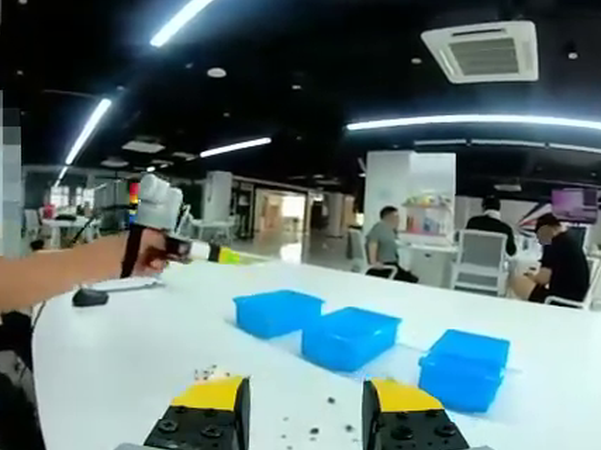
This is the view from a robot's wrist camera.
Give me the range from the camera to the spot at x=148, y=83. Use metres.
3.21 meters
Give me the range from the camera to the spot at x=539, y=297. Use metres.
1.49 meters
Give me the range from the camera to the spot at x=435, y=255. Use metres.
3.06 meters
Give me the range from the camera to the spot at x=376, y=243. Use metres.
3.07 meters
